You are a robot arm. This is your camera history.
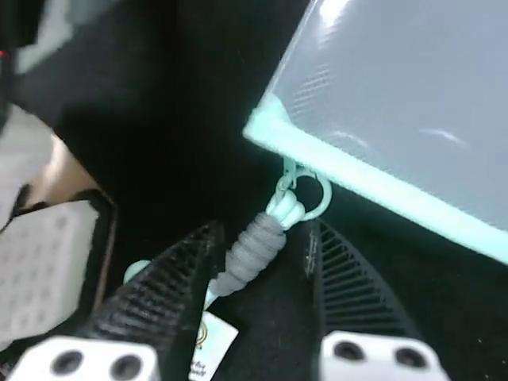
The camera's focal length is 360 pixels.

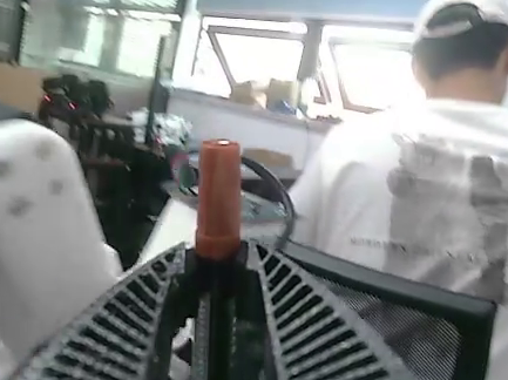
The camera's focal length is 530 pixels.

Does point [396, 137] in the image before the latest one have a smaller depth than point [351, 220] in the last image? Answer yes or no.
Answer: yes
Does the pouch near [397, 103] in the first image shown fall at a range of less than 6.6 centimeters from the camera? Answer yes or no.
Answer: no
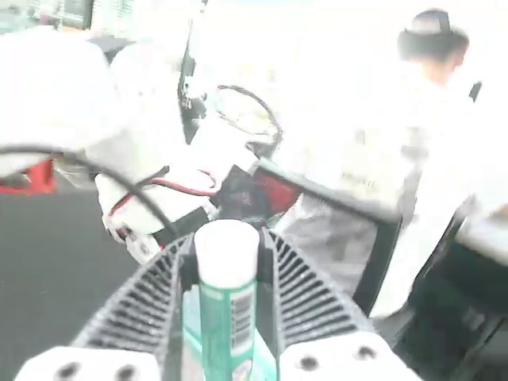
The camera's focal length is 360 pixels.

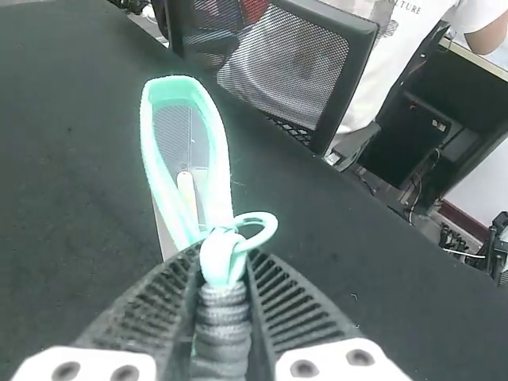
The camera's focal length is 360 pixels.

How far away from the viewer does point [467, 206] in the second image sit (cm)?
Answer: approximately 68.0 centimeters
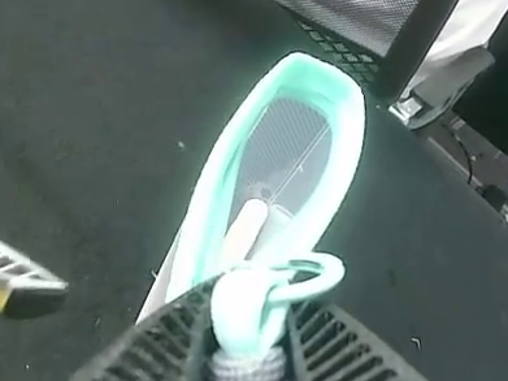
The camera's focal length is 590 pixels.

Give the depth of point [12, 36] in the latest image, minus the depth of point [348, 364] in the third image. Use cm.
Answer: 37.1 centimeters
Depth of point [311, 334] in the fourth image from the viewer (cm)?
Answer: approximately 8.3 centimeters
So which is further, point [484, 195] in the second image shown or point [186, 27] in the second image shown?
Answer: point [186, 27] in the second image shown
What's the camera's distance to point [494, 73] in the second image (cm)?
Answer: approximately 75.9 centimeters
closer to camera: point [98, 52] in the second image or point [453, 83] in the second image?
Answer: point [453, 83] in the second image
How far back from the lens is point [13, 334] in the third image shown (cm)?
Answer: approximately 36.3 centimeters
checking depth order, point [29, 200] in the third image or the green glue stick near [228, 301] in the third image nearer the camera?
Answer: the green glue stick near [228, 301] in the third image
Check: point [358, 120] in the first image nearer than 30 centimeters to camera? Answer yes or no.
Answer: yes
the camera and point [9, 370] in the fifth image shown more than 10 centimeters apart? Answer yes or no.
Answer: yes
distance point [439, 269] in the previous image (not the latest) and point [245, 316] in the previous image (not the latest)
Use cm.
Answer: approximately 42.1 centimeters
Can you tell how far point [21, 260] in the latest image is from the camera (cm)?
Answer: approximately 17.4 centimeters
